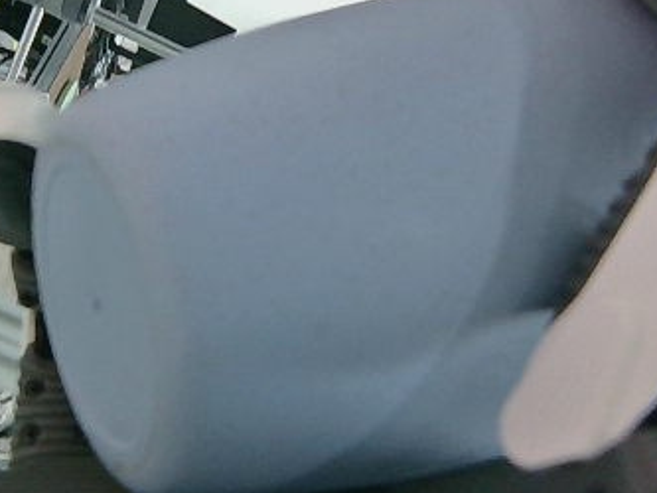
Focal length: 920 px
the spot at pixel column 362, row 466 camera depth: 10 centimetres.
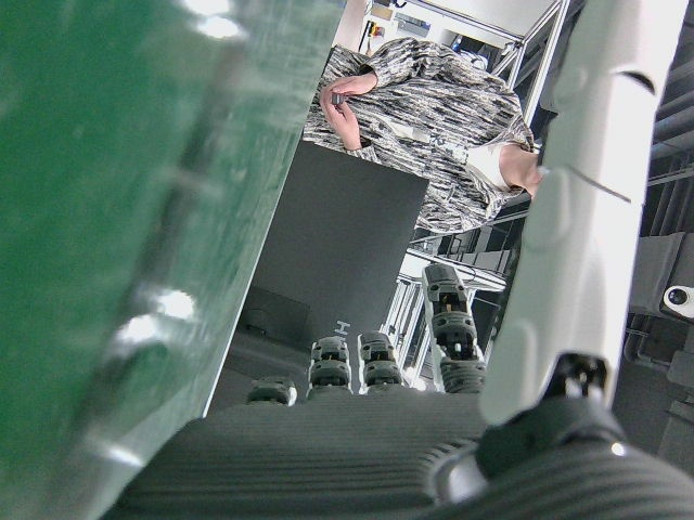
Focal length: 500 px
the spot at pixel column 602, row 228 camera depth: 7 centimetres.
